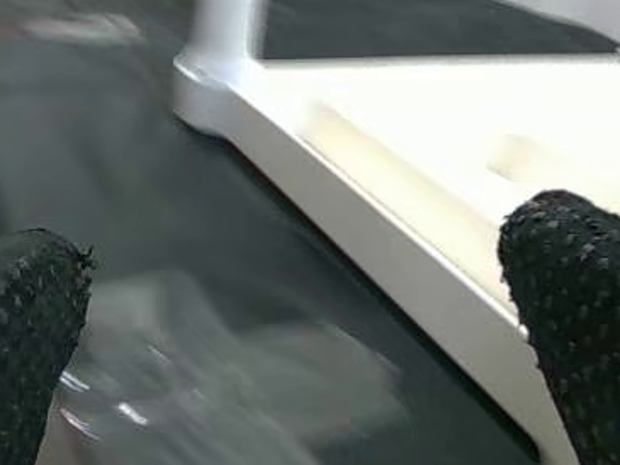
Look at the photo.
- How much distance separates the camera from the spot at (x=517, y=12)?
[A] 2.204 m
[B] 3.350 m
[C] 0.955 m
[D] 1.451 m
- C
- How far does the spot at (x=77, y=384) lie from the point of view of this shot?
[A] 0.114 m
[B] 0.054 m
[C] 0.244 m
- C
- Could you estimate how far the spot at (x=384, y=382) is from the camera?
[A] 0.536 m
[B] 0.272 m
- B
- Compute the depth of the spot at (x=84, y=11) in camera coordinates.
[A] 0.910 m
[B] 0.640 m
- B
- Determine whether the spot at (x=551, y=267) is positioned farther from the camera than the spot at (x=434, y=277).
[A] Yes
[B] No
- B
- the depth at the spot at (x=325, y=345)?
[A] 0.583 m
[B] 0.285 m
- B
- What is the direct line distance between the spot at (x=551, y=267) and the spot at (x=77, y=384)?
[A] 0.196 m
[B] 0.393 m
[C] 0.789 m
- A
